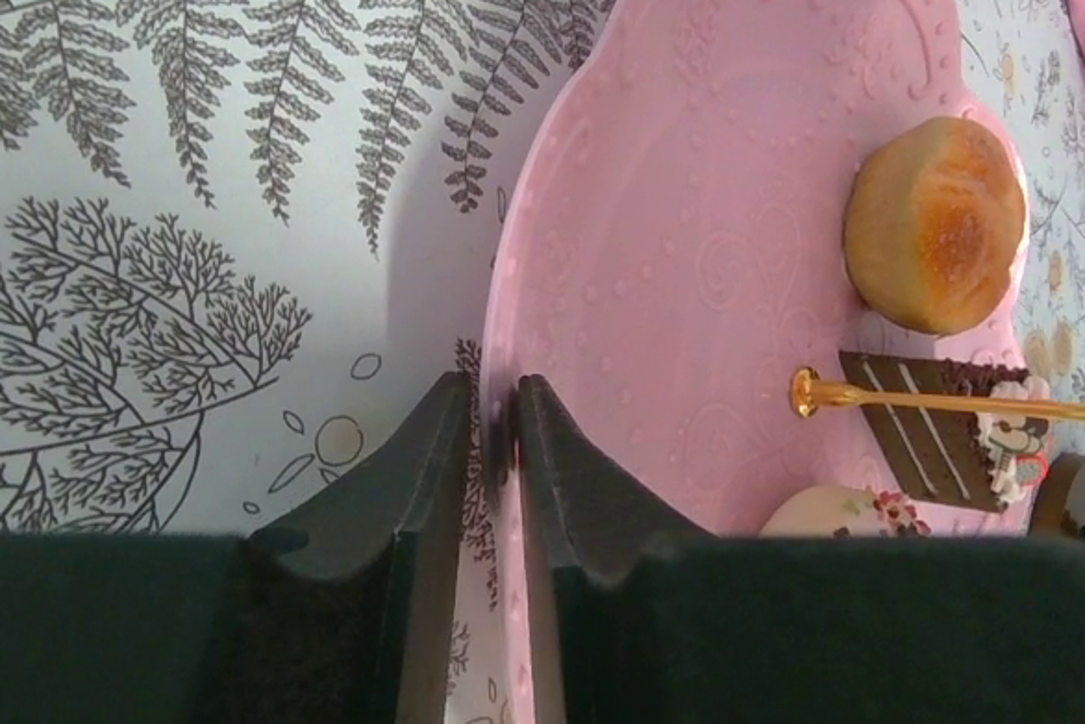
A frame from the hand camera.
what's the camera-frame offset from the round brown cake at [935, 223] to the pink stand at [717, 204] (left/right, up/down, forward/back)? 6.4 centimetres left / 0.3 centimetres up / 1.4 centimetres back
Would a person carrying the pink stand at [717, 204] over to the chocolate cake at [930, 428] have to move it toward the right or the left side of the photo? Right
Is the width of the round brown cake at [935, 223] smaller than 2.1 centimetres? No
The round brown cake at [935, 223] doesn't move. Which direction in the frame, up or down, does the chocolate cake at [930, 428] have to travel to reach it? Up
